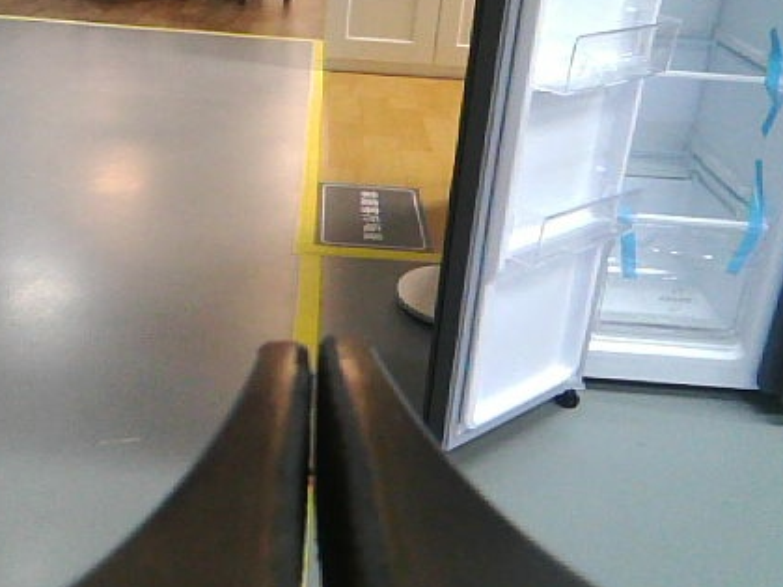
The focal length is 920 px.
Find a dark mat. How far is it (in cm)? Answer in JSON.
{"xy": [371, 220], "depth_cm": 248.2}
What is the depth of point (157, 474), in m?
1.49
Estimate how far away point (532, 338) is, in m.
1.56
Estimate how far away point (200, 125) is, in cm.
315.2
